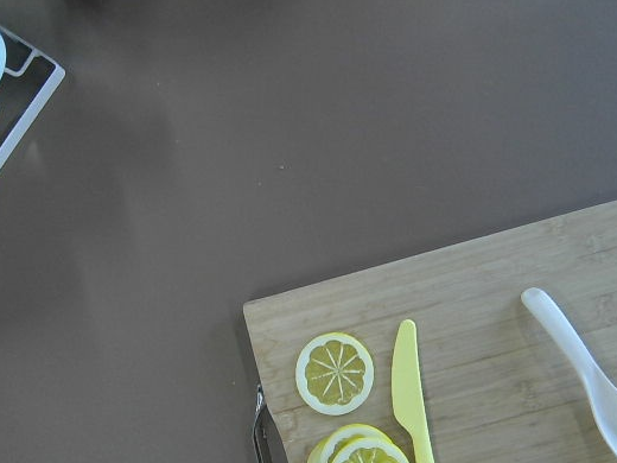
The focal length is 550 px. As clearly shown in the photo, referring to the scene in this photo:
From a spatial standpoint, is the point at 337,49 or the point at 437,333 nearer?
the point at 437,333

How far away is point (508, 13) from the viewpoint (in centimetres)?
45.3

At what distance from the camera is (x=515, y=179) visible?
0.43m

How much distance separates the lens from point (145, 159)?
0.45 m

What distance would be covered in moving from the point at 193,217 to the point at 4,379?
199 mm

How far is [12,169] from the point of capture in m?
0.46

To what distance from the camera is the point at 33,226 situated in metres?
0.45

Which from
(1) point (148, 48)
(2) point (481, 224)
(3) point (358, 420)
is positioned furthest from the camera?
(1) point (148, 48)

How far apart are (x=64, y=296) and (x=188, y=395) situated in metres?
0.13

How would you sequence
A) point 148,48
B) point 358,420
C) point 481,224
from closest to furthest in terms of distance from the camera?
point 358,420 → point 481,224 → point 148,48

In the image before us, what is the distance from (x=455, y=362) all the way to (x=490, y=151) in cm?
16.6

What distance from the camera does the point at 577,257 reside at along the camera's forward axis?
41.2 centimetres

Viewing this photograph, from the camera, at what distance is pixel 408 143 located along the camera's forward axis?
1.454ft

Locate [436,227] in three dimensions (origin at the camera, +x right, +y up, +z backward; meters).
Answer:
(0.099, 0.003, -0.433)

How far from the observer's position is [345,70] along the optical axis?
0.45 meters

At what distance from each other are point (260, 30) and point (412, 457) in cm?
35.4

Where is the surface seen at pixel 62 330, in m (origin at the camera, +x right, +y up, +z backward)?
(-0.197, -0.079, -0.436)

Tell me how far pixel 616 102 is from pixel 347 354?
0.945 feet

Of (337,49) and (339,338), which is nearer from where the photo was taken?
(339,338)

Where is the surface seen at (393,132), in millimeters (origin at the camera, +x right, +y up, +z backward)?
(68, 79, -445)

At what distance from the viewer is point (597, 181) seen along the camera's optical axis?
0.43 meters

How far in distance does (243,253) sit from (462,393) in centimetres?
19.4

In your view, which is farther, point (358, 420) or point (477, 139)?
point (477, 139)
